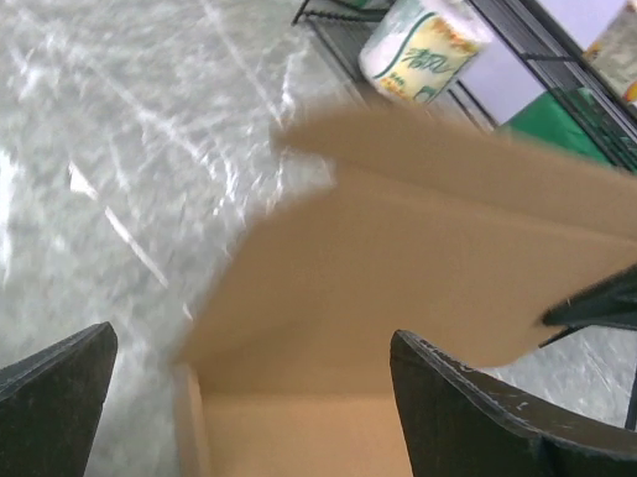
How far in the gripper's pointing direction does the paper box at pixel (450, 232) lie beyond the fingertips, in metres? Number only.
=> 0.058
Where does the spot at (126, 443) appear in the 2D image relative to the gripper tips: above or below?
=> below
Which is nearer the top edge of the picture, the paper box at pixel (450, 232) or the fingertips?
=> the paper box at pixel (450, 232)
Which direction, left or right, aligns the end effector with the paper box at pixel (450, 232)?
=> right
